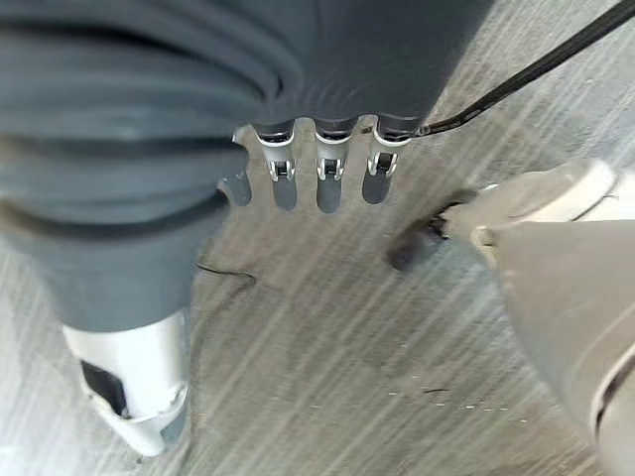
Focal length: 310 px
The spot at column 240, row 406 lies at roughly 743 millimeters from the camera.
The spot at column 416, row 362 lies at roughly 619 millimeters from the camera.
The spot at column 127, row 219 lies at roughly 52 millimeters from the camera.
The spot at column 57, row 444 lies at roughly 853 millimeters from the camera.
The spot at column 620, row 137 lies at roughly 482 millimeters from the camera.
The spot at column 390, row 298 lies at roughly 610 millimeters from the camera.
